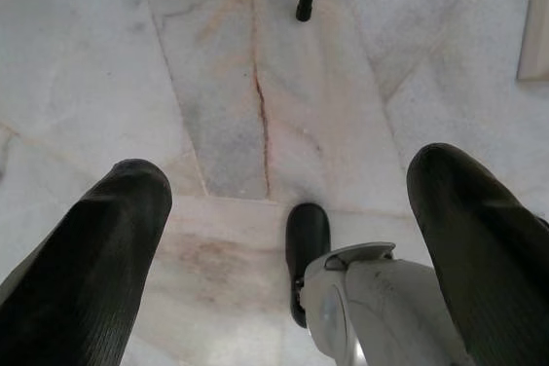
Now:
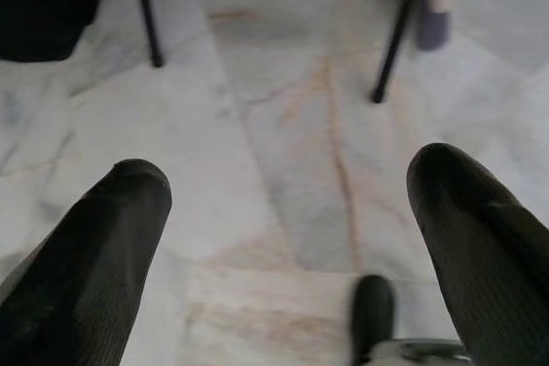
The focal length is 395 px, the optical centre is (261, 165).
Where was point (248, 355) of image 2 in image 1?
[159, 275]
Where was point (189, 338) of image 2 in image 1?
hidden
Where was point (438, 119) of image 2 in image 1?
[367, 41]
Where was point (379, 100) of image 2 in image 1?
[305, 18]
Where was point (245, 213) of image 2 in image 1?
[158, 137]
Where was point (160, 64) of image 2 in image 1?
out of view
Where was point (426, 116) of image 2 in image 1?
[354, 37]
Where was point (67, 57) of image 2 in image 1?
out of view
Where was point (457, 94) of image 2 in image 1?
[391, 14]
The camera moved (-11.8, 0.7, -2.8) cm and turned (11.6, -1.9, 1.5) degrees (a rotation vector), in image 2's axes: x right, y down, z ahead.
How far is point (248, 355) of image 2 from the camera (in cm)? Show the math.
Match in image 1: (159, 275)
Lens distortion: small
With the camera's turn undone = (159, 275) rotated by (-11.6, 1.9, -1.5) degrees = (169, 369)
Disparity in x = 169 - 248 = -79 px
Pixels from centre = 169 - 261 = -92 px
Depth = (focal length * move right - pixels from centre * move ahead) / disparity = (395 * (-11.8) - (-92) * (-2.8)) / (-79) = (-4661 - 257.6) / (-79) = -4918.6 / (-79) = 62.3 cm
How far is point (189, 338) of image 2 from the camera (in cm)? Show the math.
Match in image 1: hidden, so can't triangulate
Depth: about 63.9 cm
